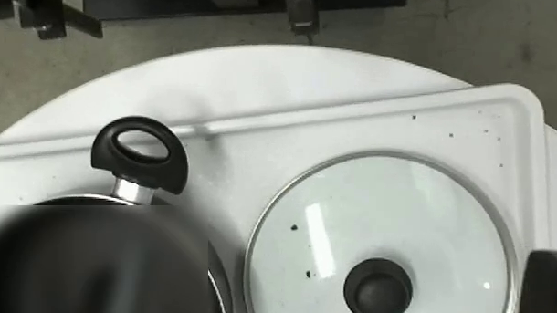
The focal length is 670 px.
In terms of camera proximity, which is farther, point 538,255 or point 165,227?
point 165,227

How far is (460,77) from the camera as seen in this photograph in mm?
1372

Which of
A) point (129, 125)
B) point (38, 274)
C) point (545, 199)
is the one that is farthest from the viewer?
point (38, 274)

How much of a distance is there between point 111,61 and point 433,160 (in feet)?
3.163

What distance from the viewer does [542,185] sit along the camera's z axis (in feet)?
1.976

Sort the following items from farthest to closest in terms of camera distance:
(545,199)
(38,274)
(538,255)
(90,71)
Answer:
(90,71) > (38,274) > (545,199) > (538,255)

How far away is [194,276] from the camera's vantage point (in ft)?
2.145

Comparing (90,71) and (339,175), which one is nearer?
(339,175)

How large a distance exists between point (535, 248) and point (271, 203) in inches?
9.33

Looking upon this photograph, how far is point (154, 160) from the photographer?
53.7 cm

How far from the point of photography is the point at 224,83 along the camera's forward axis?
2.067ft

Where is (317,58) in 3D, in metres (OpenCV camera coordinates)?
(0.034, -0.089, 0.625)

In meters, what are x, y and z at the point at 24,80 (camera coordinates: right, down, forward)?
(-0.562, -0.168, 1.445)

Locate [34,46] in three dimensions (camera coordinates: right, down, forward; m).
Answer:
(-0.534, -0.242, 1.435)

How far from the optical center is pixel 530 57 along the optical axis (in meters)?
1.355

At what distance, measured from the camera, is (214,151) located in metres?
0.641

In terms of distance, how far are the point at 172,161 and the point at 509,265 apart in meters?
0.324

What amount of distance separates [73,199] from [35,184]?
2.71 inches

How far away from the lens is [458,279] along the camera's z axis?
63.9 cm

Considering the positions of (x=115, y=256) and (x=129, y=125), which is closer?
(x=129, y=125)

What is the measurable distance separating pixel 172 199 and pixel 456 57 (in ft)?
2.862

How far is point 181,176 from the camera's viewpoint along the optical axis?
549 mm

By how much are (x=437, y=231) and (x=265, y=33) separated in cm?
83.3
